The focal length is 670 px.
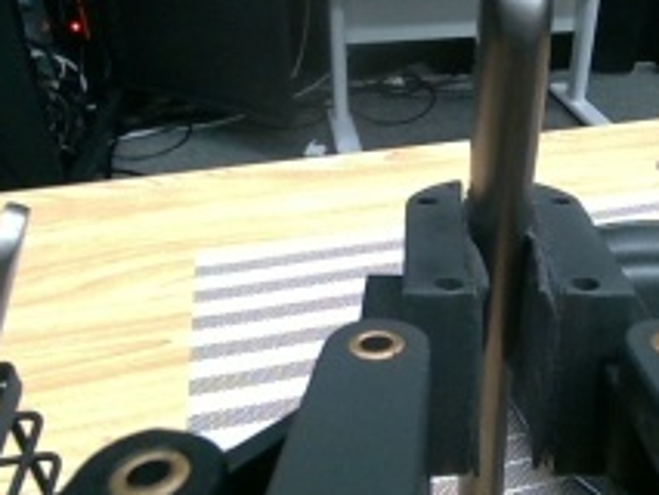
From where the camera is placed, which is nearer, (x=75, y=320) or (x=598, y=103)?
(x=75, y=320)

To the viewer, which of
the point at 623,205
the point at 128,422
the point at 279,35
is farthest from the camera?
the point at 279,35

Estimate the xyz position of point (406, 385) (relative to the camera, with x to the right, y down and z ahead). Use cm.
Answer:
(0.8, 1.3, 6.6)

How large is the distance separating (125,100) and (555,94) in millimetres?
1272

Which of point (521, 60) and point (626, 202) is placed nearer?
point (521, 60)

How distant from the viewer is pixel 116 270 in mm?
417

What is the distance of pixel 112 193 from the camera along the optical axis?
0.489 meters

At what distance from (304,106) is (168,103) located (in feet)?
1.338

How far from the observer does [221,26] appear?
164.7cm

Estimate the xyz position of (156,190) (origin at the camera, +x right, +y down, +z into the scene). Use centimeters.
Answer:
(-11.9, -4.1, 48.8)

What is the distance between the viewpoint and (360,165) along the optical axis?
50.2 cm

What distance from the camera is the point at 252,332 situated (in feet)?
1.200

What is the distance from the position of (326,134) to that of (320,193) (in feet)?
4.677

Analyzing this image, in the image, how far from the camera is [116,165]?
179.5cm

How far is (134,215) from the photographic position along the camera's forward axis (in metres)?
0.465

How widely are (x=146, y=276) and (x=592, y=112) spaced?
1.723m

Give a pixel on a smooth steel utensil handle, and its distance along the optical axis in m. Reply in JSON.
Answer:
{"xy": [505, 140], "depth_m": 0.084}

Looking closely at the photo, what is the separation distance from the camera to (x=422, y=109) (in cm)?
196.8
